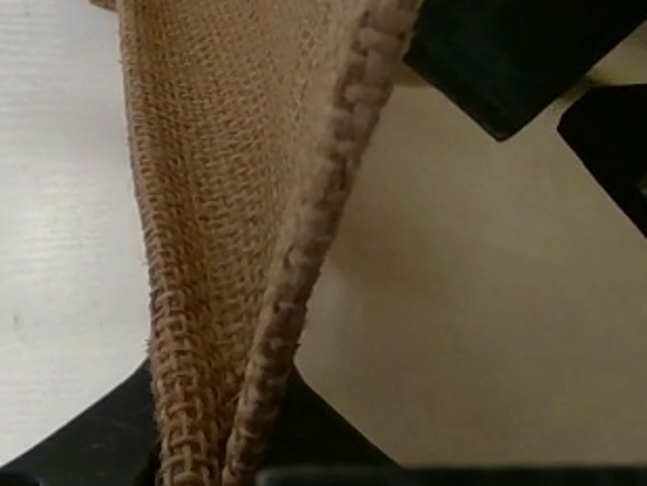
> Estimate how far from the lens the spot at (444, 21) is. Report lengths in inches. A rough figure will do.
It's roughly 3 inches from the lens.
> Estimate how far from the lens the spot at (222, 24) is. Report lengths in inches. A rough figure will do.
It's roughly 6 inches from the lens.
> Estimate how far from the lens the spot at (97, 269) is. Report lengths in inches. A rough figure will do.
It's roughly 12 inches from the lens.
